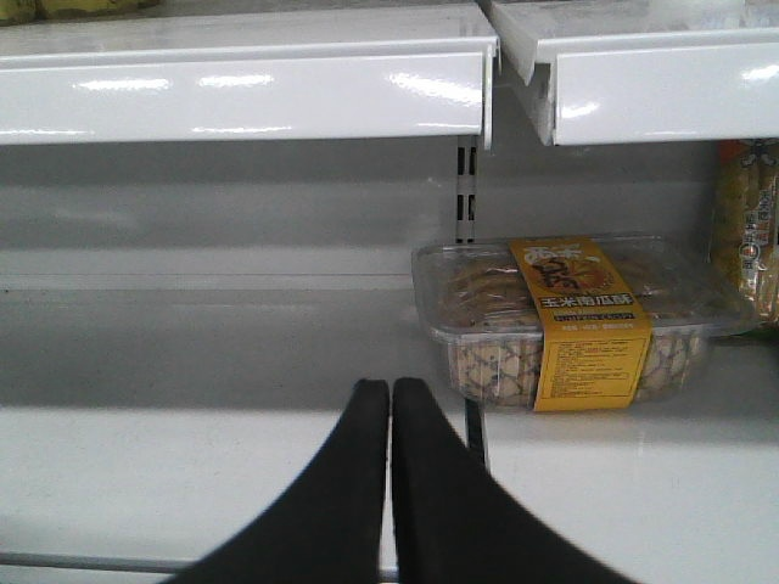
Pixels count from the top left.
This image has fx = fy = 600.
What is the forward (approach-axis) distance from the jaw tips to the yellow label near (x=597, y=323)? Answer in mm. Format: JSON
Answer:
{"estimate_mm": 262}
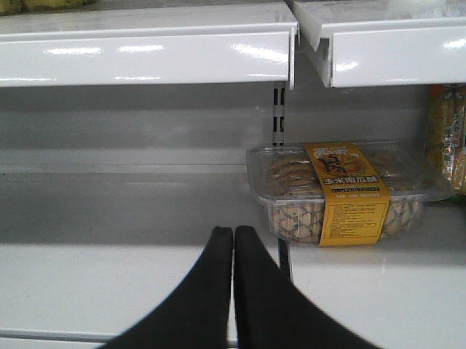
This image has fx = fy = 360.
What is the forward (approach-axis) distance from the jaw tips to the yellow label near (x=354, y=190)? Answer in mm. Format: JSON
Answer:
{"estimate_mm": 266}
